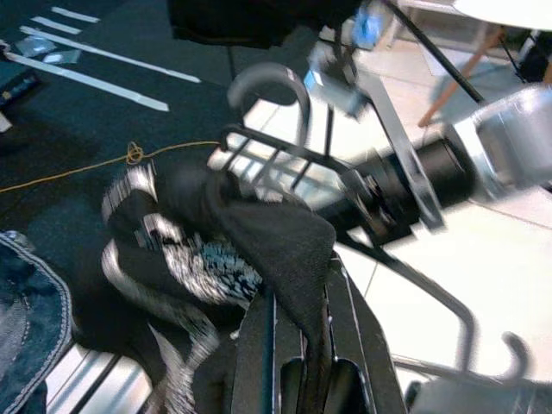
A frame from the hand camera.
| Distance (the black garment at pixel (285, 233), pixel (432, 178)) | 16.0 cm |
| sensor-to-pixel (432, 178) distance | 21.6 cm |
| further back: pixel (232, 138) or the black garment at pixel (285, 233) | pixel (232, 138) |
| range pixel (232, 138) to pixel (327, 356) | 118.5 cm |
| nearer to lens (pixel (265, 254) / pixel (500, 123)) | pixel (265, 254) |
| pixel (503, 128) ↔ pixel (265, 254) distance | 18.7 cm |
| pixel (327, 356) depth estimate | 6.9 cm |
